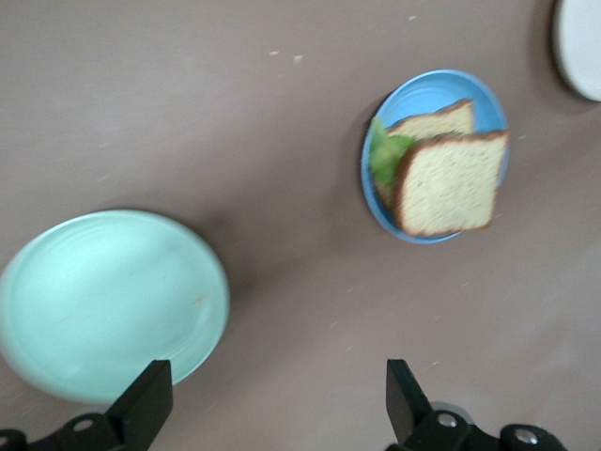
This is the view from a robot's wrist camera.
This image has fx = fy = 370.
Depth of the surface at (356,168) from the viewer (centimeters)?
42.3cm
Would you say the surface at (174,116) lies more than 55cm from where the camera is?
no
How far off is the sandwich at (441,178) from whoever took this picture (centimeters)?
36.9cm
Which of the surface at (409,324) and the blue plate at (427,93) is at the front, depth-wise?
the blue plate at (427,93)
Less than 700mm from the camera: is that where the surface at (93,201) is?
yes
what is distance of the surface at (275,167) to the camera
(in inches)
15.3in
